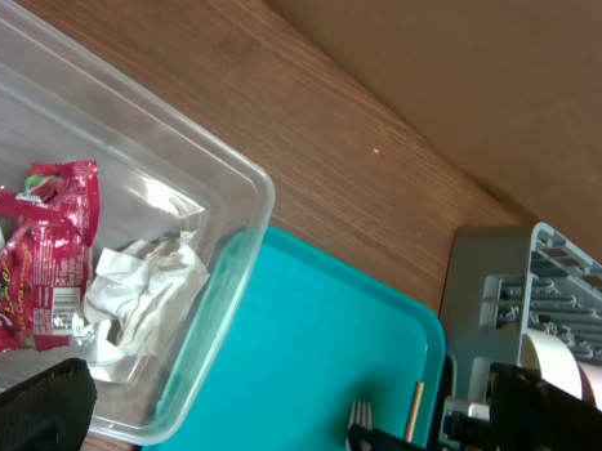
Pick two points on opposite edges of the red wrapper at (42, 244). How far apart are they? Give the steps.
Actual size ≈ 12.4 cm
Edges: (39, 350), (45, 165)
Size in pixels = sqrt((45 - 39)^2 + (350 - 165)^2) = 185 px
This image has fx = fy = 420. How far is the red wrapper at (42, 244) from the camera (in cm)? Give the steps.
Distance from the camera = focal length * actual size / size in pixels = 420 * 12.4 / 185 = 28.2 cm
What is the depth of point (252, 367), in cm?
38.0
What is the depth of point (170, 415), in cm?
24.6
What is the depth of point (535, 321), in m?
0.604
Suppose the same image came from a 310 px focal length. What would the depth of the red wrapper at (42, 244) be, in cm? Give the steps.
Distance from the camera = focal length * actual size / size in pixels = 310 * 12.4 / 185 = 20.8 cm
